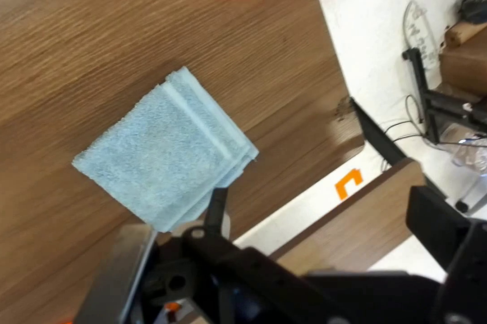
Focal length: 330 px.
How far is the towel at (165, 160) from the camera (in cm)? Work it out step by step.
Physical size ≈ 18.2 cm
Edges: (119, 202), (223, 110)
Size in the image = √((223 - 119)² + (202 - 110)²) = 139 px
Depth = focal length · physical size / size in the image = 330 · 18.2 / 139 = 43.2 cm
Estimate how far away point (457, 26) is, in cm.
132.0
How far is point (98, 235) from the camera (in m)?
0.454
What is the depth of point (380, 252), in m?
0.485
